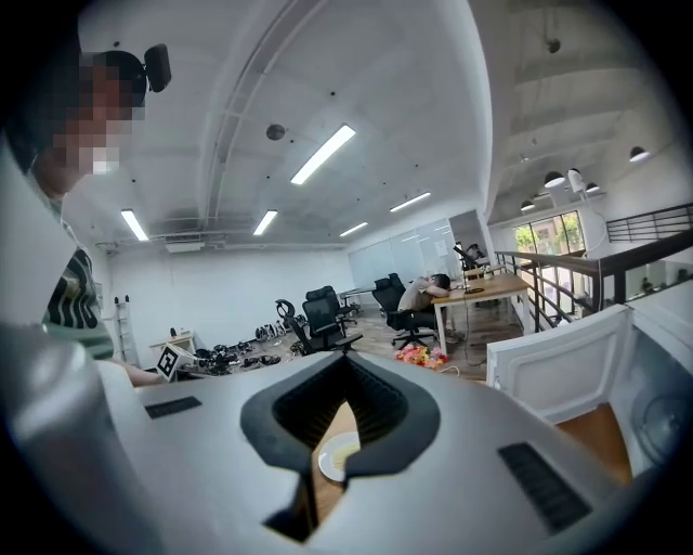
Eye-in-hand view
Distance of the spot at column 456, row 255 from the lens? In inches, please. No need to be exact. About 166 inches.
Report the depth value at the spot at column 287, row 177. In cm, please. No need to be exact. The depth is 308 centimeters.
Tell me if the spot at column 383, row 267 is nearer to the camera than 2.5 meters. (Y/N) N
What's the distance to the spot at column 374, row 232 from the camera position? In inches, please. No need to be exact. Looks like 228 inches.
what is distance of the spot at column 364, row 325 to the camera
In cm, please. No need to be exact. Somewhere near 381 centimeters.
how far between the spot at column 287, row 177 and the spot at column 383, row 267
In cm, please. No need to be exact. Estimated: 407 centimeters.
